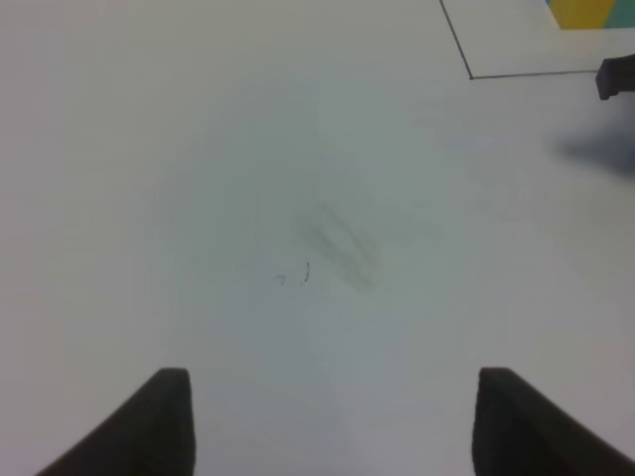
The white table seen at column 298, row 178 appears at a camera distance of 41.8 cm.
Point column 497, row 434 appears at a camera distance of 10.6 cm.
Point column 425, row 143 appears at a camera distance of 43.8 cm.
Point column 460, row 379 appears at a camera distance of 33.8 cm.
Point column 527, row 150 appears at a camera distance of 43.4 cm.
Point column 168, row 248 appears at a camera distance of 38.6 cm.
